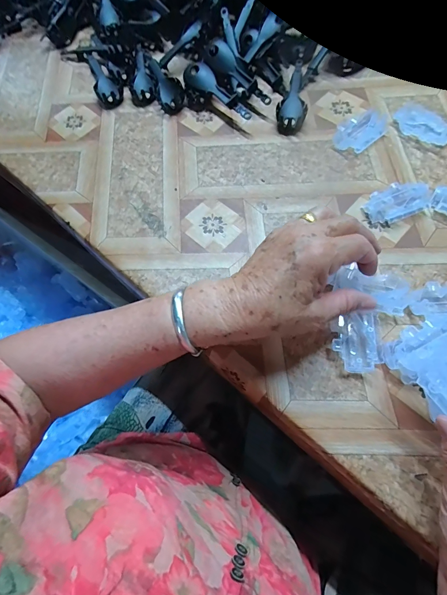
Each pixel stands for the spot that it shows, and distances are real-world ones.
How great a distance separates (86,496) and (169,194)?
0.31m

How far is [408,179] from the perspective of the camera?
1.213 ft

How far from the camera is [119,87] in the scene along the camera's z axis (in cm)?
44.3

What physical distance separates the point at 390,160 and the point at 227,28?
275 millimetres

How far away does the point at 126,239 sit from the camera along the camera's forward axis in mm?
369

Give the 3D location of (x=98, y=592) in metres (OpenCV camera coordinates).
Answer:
(-0.068, 0.161, 0.177)

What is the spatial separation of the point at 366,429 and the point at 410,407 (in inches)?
1.67

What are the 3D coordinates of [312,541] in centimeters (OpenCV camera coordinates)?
(11.4, 31.3, 41.8)

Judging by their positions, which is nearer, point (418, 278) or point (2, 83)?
point (418, 278)

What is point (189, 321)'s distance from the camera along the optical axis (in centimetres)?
24.9

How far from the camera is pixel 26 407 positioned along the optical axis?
25.1cm

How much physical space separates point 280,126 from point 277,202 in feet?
0.37

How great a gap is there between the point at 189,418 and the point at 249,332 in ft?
0.81

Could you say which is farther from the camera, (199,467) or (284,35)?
(284,35)

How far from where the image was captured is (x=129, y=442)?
415 millimetres

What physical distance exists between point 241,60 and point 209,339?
0.38m

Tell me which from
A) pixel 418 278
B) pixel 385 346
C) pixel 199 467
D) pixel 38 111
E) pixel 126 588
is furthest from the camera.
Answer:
pixel 38 111

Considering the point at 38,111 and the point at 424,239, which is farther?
the point at 38,111

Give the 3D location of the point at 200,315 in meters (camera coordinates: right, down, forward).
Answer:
(-0.017, 0.013, 0.247)

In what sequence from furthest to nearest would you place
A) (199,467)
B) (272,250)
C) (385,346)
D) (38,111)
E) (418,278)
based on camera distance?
(38,111)
(199,467)
(418,278)
(385,346)
(272,250)

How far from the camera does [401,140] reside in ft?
1.28

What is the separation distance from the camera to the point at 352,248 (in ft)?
0.80

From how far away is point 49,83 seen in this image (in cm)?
46.7
